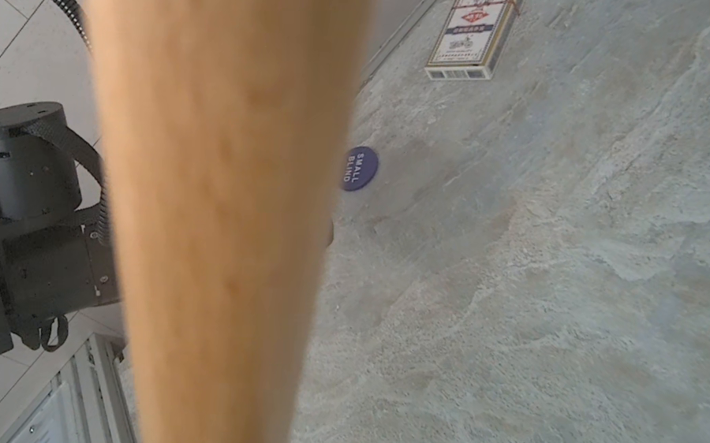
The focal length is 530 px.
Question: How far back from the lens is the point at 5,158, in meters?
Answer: about 0.257 m

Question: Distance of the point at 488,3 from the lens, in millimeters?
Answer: about 580 mm

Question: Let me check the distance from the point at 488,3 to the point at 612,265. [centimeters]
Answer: about 28.5 cm

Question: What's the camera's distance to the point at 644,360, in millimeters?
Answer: about 385 mm

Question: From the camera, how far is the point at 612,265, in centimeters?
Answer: about 41.8 cm

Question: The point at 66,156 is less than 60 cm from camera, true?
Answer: yes

